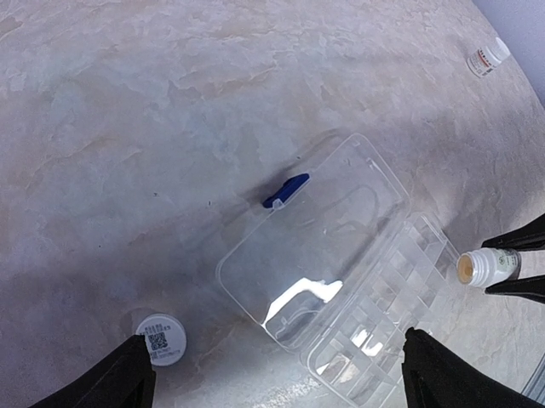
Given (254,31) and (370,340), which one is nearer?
(370,340)

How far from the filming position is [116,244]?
144mm

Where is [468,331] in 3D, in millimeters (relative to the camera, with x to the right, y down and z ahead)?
(161, 104, 196)

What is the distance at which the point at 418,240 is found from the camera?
0.202m

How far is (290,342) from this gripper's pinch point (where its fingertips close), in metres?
0.068

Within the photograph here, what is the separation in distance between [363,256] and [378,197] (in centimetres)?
4.4

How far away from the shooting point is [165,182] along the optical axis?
0.528ft

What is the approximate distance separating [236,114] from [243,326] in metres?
0.128

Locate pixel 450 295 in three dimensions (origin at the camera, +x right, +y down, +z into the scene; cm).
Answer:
(13.7, 7.1, 19.8)

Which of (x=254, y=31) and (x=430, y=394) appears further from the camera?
(x=254, y=31)

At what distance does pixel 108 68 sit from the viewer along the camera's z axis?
16.8 cm

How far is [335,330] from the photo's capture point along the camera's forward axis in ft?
0.543

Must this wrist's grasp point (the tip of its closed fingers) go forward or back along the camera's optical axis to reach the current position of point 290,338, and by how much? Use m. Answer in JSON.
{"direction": "forward", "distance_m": 0.063}

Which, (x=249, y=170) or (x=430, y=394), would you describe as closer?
(x=430, y=394)

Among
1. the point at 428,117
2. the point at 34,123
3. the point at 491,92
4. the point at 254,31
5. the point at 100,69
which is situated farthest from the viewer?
the point at 491,92

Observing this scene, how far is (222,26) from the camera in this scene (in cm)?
20.5

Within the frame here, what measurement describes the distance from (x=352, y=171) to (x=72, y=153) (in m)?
0.180

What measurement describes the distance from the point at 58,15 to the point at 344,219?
0.275 metres

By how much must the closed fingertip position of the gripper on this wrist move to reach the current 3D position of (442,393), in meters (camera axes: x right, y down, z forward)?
(0.048, 0.004, -0.028)

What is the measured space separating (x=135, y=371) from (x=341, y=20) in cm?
30.9

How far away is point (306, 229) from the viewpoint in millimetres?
178

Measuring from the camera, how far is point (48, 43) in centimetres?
15.8

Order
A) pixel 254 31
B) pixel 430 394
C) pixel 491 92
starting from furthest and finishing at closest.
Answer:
pixel 491 92, pixel 254 31, pixel 430 394

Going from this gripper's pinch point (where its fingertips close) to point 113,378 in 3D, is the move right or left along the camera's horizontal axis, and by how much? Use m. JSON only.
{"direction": "left", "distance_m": 0.047}

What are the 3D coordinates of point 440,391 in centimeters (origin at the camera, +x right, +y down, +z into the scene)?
(4.9, 5.5, 6.7)

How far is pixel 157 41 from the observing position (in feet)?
0.605

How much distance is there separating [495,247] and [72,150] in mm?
282
